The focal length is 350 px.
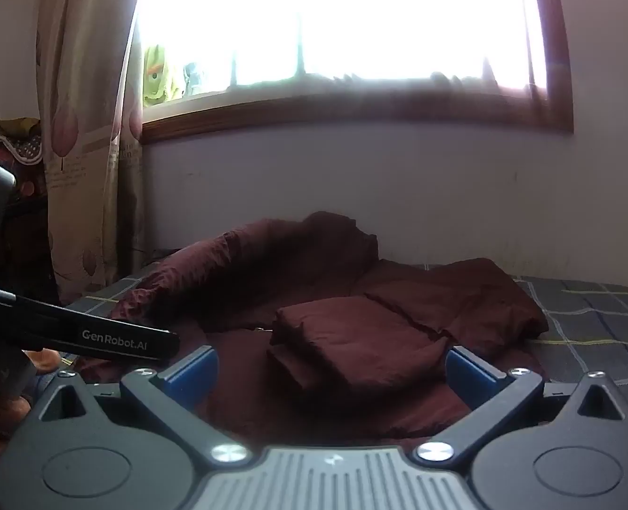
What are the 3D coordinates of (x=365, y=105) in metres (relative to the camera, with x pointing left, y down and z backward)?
(-0.114, -0.337, -0.727)

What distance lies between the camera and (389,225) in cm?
77.1

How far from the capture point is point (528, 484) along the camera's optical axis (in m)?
0.038

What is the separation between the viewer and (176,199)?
0.921 metres

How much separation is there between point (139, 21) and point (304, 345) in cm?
97.6

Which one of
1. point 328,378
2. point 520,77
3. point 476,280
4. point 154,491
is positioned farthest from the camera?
point 520,77

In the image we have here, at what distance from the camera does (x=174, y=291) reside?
0.315m

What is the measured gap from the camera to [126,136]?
2.709 feet

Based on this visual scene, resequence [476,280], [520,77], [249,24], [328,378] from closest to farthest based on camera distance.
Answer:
1. [328,378]
2. [476,280]
3. [520,77]
4. [249,24]

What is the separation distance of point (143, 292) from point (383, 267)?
491mm

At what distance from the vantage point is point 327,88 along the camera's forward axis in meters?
0.746

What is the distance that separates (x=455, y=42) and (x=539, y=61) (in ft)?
0.674

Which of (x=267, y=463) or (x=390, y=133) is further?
(x=390, y=133)

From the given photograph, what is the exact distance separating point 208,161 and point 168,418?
0.889 meters

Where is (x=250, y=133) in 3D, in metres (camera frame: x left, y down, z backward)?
(0.158, -0.302, -0.820)

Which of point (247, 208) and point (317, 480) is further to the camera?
point (247, 208)

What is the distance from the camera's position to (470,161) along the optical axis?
26.98 inches

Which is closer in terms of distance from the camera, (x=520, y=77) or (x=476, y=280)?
(x=476, y=280)

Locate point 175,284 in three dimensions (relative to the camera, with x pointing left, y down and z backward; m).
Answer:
(0.134, 0.028, -0.317)

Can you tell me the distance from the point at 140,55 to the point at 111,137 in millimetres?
267

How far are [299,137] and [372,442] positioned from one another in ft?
2.260

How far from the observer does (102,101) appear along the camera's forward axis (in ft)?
2.332

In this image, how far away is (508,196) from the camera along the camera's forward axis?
2.206 feet
